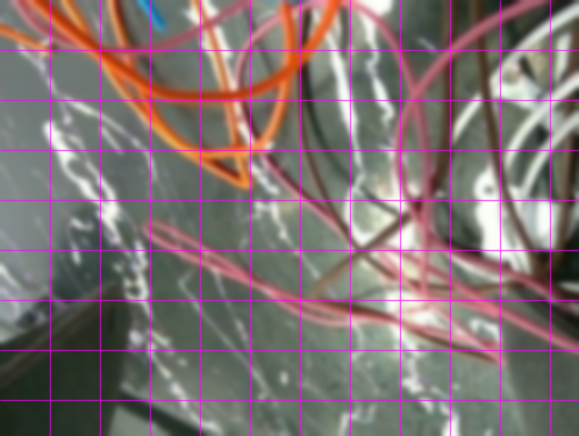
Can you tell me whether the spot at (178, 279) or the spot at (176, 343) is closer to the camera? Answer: The spot at (178, 279), I think.
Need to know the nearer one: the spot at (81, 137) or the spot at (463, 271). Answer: Should be the spot at (463, 271).
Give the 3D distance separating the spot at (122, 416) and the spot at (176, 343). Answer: Around 18.4 cm, point to point.
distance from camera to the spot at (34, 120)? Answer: I'd say 24.5 cm.
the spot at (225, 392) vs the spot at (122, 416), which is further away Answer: the spot at (122, 416)
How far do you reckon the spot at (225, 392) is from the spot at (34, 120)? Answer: ~15.2 cm
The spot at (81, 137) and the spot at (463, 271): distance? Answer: roughly 14.1 cm
